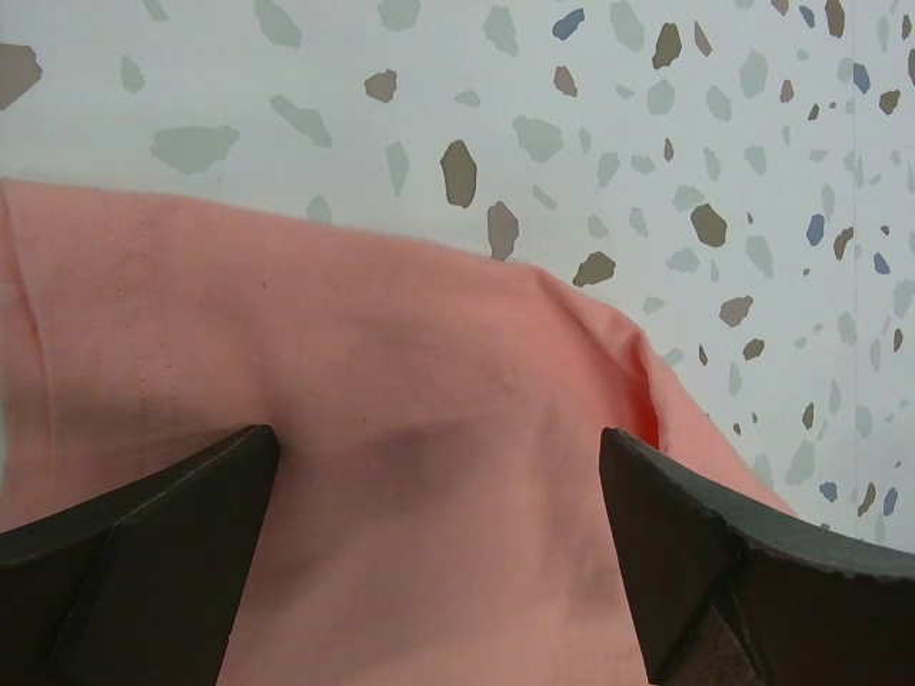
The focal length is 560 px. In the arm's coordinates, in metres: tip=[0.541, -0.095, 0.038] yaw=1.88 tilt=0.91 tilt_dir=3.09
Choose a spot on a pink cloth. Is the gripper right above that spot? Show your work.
Pink cloth: at (439, 386)
Spot straight below the gripper: (410, 428)
Offset right in the image ≈ 0.009 m
Offset up in the image ≈ 0.013 m
Image right, in the arm's axes = (cos(yaw), sin(yaw)) = (cos(1.88), sin(1.88)) = (-0.304, 0.953)
Image up, in the arm's axes = (-sin(yaw), cos(yaw)) = (-0.953, -0.304)
Move = offset right * image right + offset up * image up = 0.009 * (-0.304, 0.953) + 0.013 * (-0.953, -0.304) = (-0.015, 0.005) m
Target = tip + move = (0.541, -0.095) + (-0.015, 0.005) = (0.526, -0.090) m
Distance to move = sqrt((-0.015)^2 + 0.005^2) = 0.016 m
Lined up (within 0.02 m)? 0.016 < 0.02, so yes
